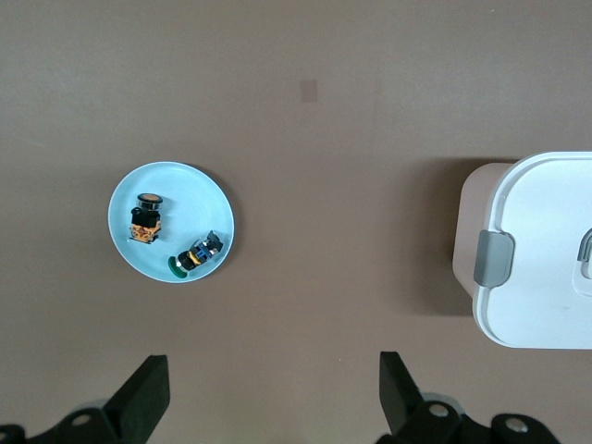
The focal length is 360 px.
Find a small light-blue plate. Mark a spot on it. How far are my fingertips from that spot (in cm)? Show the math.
Where the fingertips would meet: pixel (276, 361), depth ≈ 16.4 cm
Small light-blue plate: pixel (129, 254), depth ≈ 54.6 cm
Ahead = object depth - fingertip depth = 54.6 - 16.4 = 38.2 cm
Right of the fingertips ≈ -24.8 cm
Down from the fingertips ≈ -1.8 cm
Straight-line distance = √(ahead² + right² + down²) = √(38.2² + (-24.8)² + (-1.8)²) = 45.6 cm
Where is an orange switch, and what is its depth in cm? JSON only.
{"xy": [144, 222], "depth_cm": 51.2}
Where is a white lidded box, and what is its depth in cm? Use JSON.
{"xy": [541, 250], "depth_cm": 40.1}
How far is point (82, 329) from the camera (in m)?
0.593
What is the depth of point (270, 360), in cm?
61.0
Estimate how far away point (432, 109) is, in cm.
50.5
